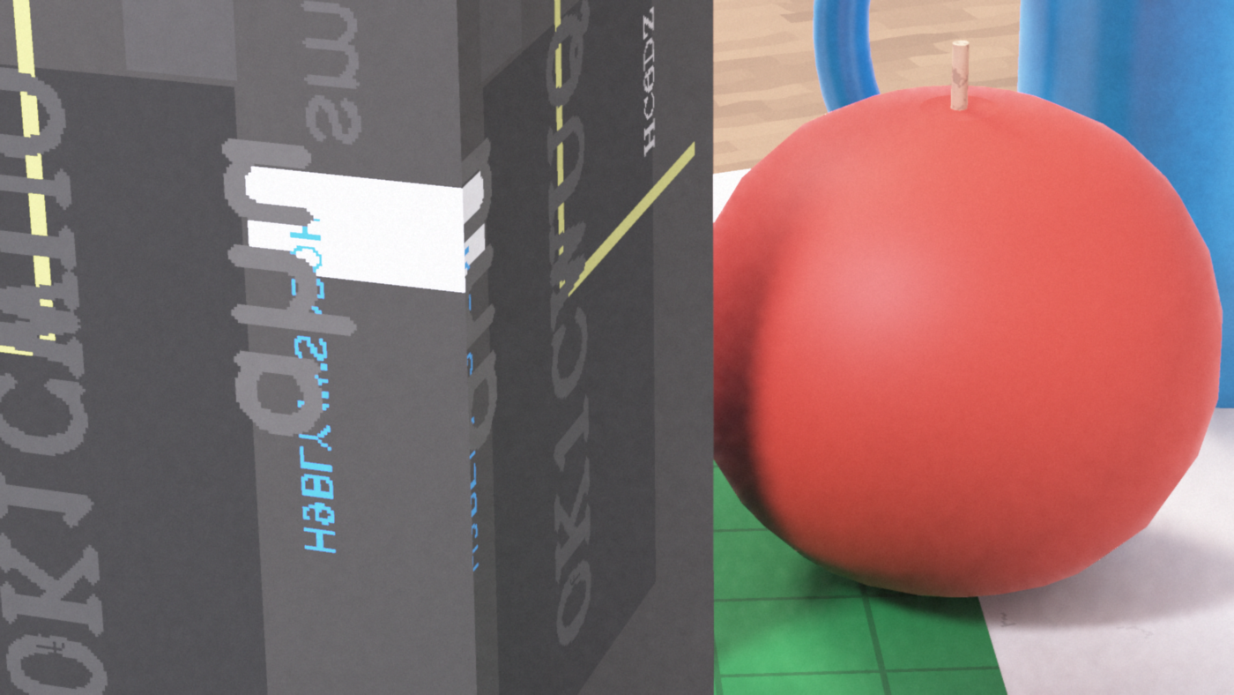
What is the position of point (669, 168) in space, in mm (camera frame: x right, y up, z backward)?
(5, 17, -335)

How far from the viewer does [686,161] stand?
0.34 meters

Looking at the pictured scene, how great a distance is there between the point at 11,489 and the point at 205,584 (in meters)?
0.02

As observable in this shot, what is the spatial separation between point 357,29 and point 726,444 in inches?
10.51

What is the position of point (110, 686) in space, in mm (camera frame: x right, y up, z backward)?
(-44, -29, -310)

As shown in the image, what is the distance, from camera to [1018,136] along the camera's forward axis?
1.743ft

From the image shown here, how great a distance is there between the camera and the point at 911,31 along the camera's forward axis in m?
2.91

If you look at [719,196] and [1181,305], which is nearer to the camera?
[1181,305]

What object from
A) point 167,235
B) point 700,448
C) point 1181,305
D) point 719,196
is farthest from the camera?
point 719,196

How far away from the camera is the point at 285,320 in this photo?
29.0 centimetres

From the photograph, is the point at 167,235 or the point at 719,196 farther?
the point at 719,196

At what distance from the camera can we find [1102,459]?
1.712ft

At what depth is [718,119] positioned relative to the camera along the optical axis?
2.72m

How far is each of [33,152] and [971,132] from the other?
260 millimetres

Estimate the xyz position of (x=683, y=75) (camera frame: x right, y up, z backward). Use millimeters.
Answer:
(6, 25, -336)

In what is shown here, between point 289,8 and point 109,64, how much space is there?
1.7 centimetres

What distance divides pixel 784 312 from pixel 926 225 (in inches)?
0.96

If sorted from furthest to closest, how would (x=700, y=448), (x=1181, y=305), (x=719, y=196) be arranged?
(x=719, y=196) > (x=1181, y=305) > (x=700, y=448)

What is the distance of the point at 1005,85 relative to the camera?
2.79m

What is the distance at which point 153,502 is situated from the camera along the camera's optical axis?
301mm

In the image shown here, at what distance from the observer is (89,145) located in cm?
29.0
